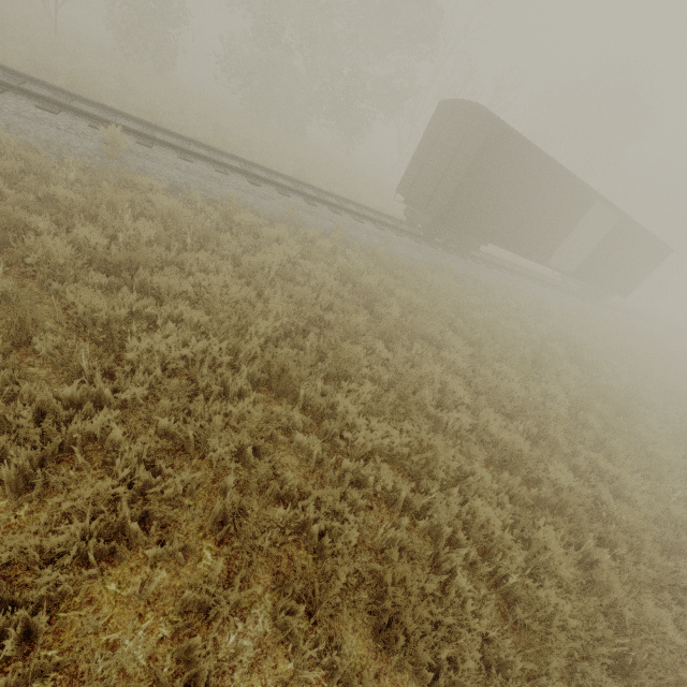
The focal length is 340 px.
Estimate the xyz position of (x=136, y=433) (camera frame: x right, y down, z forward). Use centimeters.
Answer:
(-222, 96, 369)

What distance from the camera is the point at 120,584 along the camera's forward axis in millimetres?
2688

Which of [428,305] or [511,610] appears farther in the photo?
[428,305]

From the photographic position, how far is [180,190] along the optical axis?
865 centimetres

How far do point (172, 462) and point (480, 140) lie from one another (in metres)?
13.4

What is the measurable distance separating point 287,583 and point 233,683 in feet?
2.27

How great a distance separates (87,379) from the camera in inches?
150

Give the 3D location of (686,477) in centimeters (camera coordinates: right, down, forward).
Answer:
(807, 315, 809)

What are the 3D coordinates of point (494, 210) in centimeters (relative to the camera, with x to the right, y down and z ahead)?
(610, -536, 1390)

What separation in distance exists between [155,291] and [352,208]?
1045 centimetres

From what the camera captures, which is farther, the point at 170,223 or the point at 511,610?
the point at 170,223

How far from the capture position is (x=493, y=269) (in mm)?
16922

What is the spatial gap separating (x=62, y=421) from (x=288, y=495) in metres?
2.35

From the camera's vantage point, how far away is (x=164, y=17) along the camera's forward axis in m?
19.9

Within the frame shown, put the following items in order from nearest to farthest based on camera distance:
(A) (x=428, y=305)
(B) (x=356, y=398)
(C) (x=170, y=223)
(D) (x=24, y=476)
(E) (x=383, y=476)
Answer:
1. (D) (x=24, y=476)
2. (E) (x=383, y=476)
3. (B) (x=356, y=398)
4. (C) (x=170, y=223)
5. (A) (x=428, y=305)

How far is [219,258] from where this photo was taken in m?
6.68

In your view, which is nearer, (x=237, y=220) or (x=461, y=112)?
(x=237, y=220)

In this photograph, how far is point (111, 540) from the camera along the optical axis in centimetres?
288

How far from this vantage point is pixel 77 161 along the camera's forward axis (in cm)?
730

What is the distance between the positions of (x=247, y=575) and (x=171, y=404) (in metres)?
1.87

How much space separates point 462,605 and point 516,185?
566 inches

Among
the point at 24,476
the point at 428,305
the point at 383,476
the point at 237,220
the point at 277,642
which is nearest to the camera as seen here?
the point at 277,642
